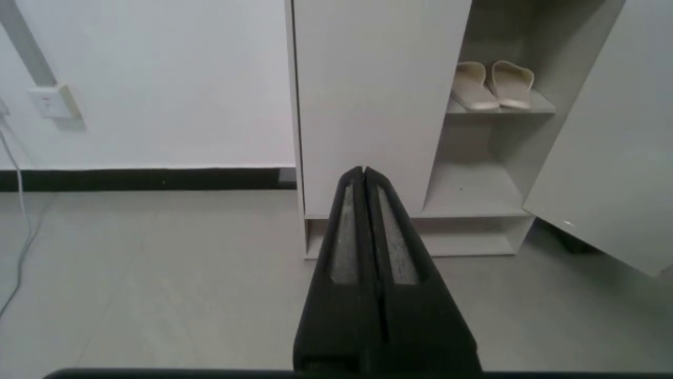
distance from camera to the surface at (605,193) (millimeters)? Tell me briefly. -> Seen from the camera, the surface at (605,193) lies at a depth of 530 millimeters.
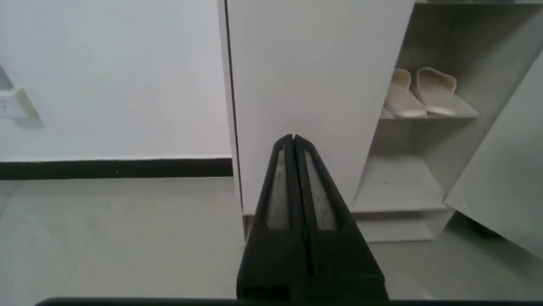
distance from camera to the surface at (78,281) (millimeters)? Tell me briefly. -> Seen from the camera, the surface at (78,281) lies at a depth of 573 millimeters.
